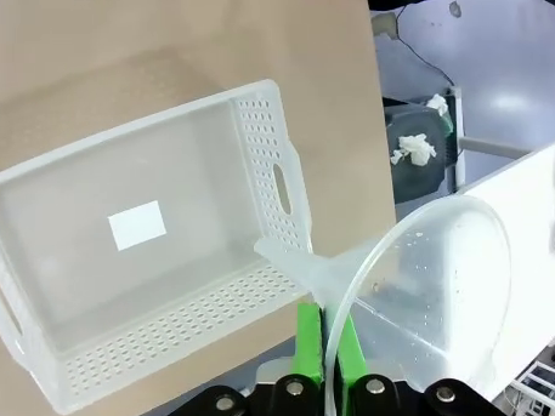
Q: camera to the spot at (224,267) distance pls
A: The camera is 467 mm from the spot at (224,267).
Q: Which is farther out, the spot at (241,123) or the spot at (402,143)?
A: The more distant is the spot at (402,143).
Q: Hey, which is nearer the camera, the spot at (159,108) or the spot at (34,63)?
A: I'd say the spot at (34,63).
